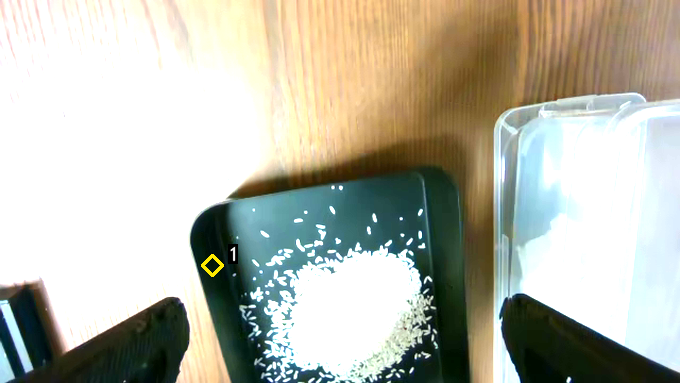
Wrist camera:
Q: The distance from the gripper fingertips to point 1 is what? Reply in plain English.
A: Point 1 lies roughly 189 mm from the fingertips.
